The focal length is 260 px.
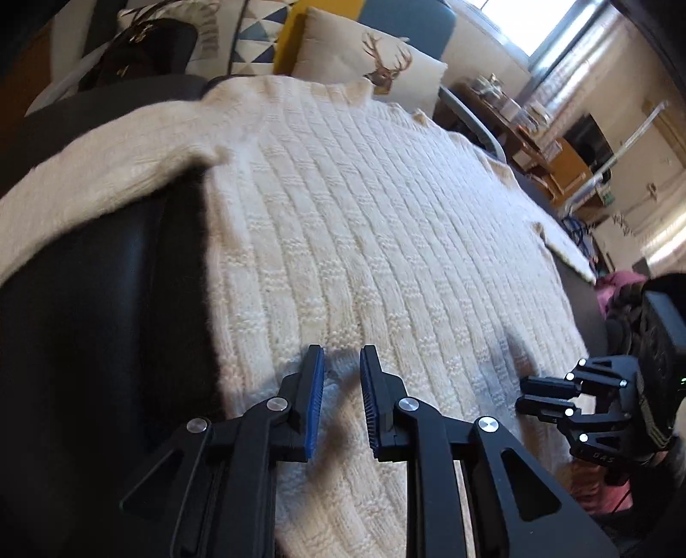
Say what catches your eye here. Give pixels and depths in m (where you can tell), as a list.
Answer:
- sweater (377, 223): 0.185 m
- dark counter (107, 301)
- cushions (386, 65): 0.573 m

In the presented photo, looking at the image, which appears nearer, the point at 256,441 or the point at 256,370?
the point at 256,441

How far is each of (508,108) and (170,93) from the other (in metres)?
1.523

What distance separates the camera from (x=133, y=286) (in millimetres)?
109

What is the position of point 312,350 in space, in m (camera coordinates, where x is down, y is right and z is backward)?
(0.029, -0.012, -0.114)

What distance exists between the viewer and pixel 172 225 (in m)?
0.130

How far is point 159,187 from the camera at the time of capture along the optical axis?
13.6 cm

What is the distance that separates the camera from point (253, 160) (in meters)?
0.166

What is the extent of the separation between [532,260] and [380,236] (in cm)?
25.0

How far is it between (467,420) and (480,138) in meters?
0.832

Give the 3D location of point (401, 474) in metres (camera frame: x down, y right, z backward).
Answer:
(0.101, 0.034, -0.111)

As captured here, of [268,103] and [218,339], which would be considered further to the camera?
[268,103]

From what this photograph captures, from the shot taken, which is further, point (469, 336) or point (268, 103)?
point (268, 103)

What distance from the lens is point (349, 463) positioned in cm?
10.6

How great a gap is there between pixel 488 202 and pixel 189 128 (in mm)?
346

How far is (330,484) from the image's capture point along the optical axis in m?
0.098

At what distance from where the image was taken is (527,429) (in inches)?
6.05

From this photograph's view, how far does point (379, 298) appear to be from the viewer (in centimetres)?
15.6
